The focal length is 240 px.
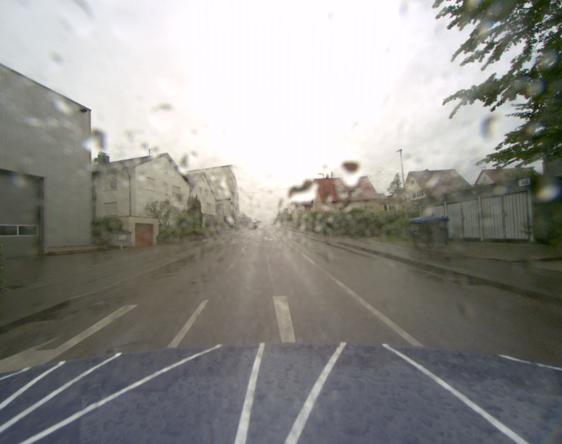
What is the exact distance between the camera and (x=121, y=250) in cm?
1710

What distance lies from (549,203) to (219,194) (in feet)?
185

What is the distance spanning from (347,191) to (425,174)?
57.8 feet

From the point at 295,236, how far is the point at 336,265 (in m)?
15.2

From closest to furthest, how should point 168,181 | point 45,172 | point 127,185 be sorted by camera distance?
point 45,172
point 127,185
point 168,181

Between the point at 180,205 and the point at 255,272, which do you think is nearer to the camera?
the point at 255,272

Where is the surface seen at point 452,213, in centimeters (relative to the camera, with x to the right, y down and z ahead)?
(791, -38, 1188)

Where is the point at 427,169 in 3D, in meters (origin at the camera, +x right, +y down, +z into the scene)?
(29.60, -10.72, 51.76)

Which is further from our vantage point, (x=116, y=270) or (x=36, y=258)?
(x=36, y=258)

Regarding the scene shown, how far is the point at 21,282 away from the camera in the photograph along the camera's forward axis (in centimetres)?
673

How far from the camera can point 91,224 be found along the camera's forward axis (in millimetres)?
16965

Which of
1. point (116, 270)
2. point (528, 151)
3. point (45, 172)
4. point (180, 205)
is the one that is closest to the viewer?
point (528, 151)

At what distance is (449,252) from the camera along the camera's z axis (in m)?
10.1

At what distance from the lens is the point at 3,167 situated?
12158mm

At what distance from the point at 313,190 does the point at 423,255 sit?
134ft

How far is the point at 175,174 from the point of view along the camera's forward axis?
30.5 meters

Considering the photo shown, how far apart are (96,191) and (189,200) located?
10.2 m

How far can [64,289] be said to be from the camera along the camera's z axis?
20.3 ft

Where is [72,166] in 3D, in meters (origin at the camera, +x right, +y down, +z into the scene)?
(-14.83, -3.94, 15.85)

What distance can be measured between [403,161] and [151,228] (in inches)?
877

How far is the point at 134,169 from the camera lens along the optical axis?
23650 millimetres

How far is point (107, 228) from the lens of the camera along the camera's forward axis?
59.1 ft

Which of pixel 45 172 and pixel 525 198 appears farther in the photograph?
pixel 45 172
